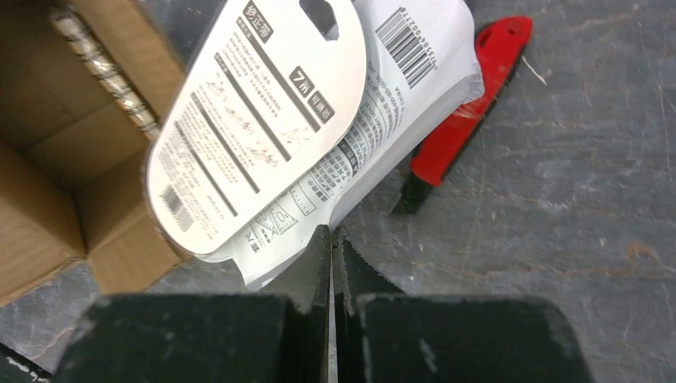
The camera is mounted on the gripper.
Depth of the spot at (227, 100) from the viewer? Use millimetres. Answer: About 160 millimetres
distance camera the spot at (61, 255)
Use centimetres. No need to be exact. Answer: About 20 centimetres
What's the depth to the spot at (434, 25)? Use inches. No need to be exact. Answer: About 5 inches
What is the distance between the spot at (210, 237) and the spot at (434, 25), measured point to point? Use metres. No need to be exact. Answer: About 0.15 metres
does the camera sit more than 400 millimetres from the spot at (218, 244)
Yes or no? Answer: No
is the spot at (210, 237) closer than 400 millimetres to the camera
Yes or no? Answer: Yes
